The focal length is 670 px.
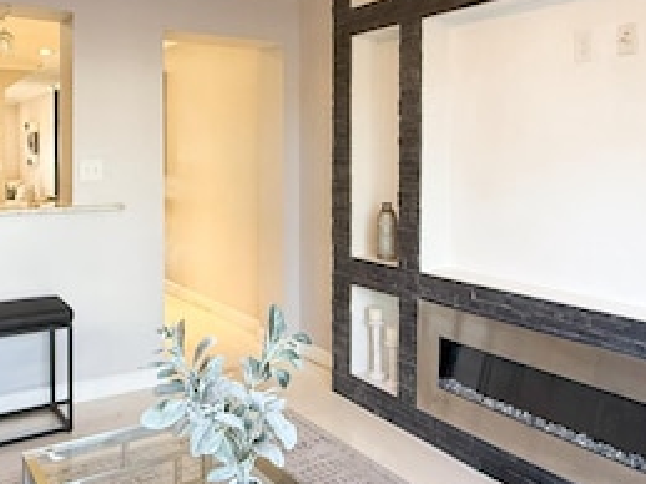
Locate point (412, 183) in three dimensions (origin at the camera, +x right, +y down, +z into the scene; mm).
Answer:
(445, -307, 3300)

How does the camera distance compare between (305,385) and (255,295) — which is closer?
(305,385)

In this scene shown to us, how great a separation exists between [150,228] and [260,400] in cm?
266

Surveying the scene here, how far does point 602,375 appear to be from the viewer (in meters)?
2.55

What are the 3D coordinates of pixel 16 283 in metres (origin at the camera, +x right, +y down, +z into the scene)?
(-1.61, 0.19, 3.56)

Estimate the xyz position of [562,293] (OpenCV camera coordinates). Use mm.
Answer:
(988, 192, 2816)

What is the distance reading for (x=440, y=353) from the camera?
3.24 meters

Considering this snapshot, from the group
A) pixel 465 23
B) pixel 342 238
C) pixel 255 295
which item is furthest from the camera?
pixel 255 295

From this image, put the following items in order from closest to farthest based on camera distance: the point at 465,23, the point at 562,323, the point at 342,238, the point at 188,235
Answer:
the point at 562,323
the point at 465,23
the point at 342,238
the point at 188,235

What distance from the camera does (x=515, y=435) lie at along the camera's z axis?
2916 millimetres

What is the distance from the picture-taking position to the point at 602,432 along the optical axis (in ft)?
8.57

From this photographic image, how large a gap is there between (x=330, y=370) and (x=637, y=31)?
2.62 m

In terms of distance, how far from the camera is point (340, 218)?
12.4 ft

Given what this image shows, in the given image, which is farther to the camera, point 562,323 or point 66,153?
point 66,153

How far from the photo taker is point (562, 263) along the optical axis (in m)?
2.85

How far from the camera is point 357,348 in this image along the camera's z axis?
151 inches

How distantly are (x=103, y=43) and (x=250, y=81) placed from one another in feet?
4.50

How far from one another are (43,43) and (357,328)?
351 cm

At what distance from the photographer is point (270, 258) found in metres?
4.71

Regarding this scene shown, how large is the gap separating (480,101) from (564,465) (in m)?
1.59

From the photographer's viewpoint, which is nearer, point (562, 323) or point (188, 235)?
point (562, 323)

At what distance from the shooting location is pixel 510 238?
3074 millimetres

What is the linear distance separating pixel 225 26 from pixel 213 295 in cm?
238
